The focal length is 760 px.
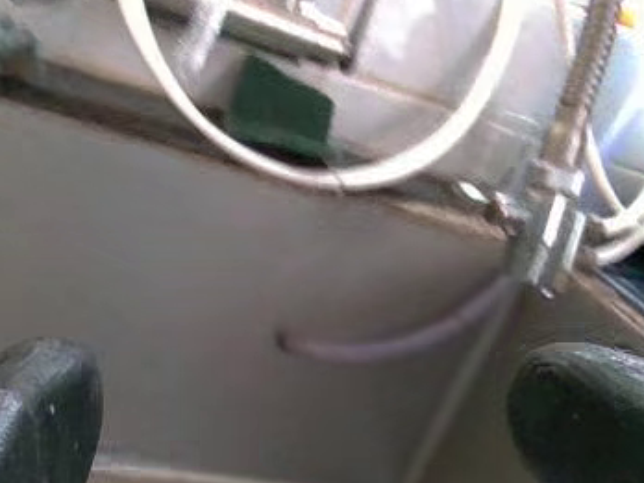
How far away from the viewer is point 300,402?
1.513ft

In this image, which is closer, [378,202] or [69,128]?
[69,128]

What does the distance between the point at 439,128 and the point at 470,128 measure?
2.3 cm

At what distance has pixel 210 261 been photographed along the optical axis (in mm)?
406

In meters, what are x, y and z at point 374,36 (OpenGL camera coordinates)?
(0.029, 0.116, -0.441)

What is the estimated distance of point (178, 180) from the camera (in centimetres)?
38.4

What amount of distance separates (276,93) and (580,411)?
360 mm

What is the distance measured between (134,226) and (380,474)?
248 mm

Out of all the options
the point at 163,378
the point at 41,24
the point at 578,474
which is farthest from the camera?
the point at 163,378

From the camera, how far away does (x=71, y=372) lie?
87mm

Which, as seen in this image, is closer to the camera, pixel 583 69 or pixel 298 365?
pixel 583 69

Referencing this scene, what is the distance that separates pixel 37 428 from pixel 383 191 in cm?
36.2

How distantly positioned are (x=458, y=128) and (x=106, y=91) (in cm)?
19.9

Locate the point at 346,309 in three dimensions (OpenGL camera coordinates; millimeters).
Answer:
(14, -41, -443)

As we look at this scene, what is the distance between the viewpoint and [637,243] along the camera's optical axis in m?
0.365

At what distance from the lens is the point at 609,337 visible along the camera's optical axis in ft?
1.290

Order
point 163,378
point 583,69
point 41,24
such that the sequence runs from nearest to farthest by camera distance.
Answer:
point 583,69 < point 41,24 < point 163,378

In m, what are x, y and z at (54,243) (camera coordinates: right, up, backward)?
(-0.139, -0.001, -0.377)

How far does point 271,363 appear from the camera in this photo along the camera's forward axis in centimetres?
44.4

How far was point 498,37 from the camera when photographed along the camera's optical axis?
1.473 ft

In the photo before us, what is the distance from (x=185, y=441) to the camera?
1.473ft

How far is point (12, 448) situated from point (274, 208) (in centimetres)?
34.0

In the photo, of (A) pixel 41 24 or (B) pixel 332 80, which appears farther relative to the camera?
(B) pixel 332 80
